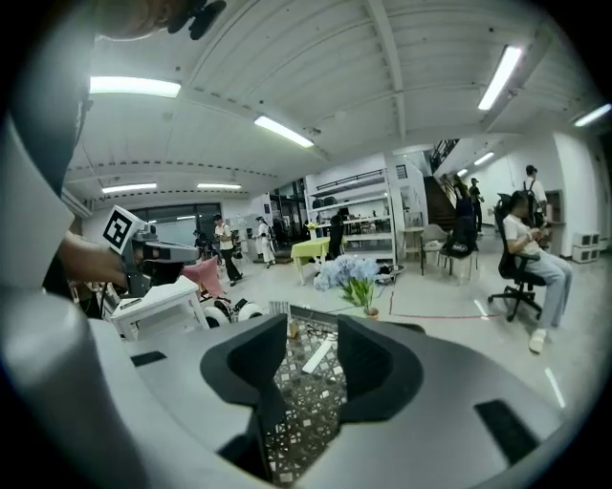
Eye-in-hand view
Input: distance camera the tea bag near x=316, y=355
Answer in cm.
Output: Maybe 36.8 centimeters.
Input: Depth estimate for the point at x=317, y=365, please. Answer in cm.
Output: Close to 33.5 centimeters.
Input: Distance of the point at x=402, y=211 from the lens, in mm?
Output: The point at x=402, y=211 sits about 2660 millimeters away.
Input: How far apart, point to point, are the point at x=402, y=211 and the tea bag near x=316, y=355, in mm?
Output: About 3147 millimeters.
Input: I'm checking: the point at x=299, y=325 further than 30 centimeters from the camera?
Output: Yes.
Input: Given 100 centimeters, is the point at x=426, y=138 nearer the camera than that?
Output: No.
